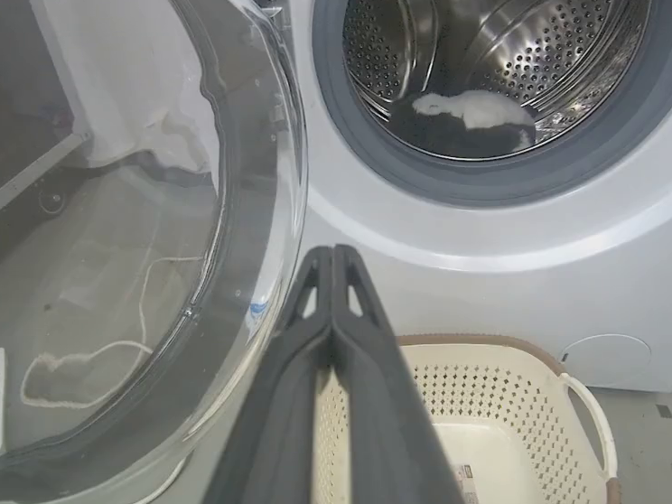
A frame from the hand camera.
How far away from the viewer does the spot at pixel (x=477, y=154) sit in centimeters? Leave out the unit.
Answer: 56.0
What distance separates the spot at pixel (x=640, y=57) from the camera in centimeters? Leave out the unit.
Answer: 39.5
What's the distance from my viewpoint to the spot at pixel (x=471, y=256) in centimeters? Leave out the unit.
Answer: 53.0
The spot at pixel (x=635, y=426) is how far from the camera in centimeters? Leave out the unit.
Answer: 61.0
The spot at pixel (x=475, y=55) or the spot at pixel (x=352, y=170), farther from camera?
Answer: spot at pixel (x=475, y=55)
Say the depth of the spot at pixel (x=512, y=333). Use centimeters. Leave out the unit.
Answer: 58.0
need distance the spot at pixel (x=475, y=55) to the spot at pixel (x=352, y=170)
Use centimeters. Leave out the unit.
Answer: 36.4
